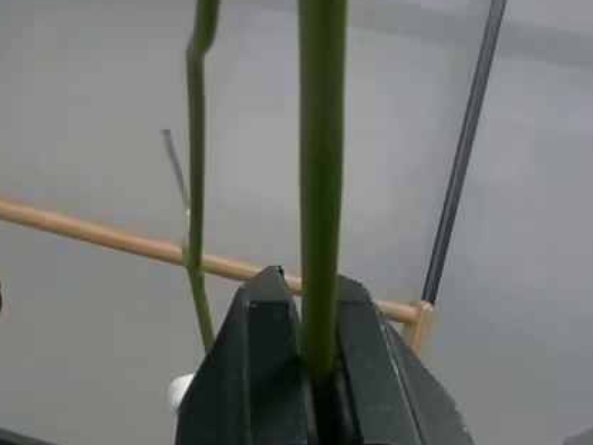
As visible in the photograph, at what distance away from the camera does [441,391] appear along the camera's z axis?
0.067 meters

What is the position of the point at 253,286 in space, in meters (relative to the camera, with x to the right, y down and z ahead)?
(-0.006, 0.009, 0.081)

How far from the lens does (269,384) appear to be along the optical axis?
6.3 centimetres

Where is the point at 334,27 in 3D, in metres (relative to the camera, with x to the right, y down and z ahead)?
(0.004, -0.020, 0.059)

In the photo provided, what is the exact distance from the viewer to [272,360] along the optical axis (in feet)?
0.217

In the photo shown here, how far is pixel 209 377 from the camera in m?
0.065

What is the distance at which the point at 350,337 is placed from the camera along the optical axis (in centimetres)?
7.0

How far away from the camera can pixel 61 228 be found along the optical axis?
0.712 meters

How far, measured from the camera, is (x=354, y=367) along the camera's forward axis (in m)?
0.066

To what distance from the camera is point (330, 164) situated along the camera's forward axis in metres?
0.062

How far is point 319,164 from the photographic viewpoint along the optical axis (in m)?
0.062
